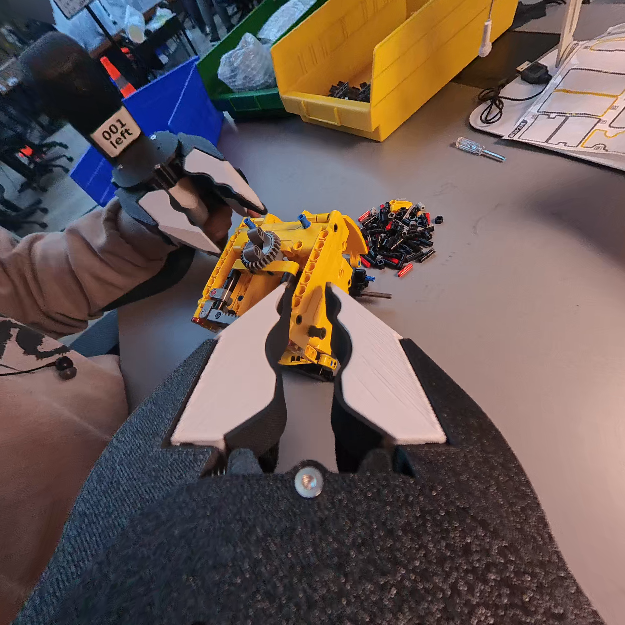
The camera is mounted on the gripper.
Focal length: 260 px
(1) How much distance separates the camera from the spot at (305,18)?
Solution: About 41.5 centimeters from the camera.
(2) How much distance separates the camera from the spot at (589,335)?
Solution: About 17.8 centimeters from the camera.
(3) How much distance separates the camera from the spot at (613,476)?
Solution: About 14.5 centimeters from the camera.
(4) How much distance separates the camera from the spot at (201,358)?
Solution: About 8.6 centimeters from the camera.
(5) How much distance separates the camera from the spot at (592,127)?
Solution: About 24.1 centimeters from the camera.
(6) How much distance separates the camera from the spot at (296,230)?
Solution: About 17.4 centimeters from the camera.
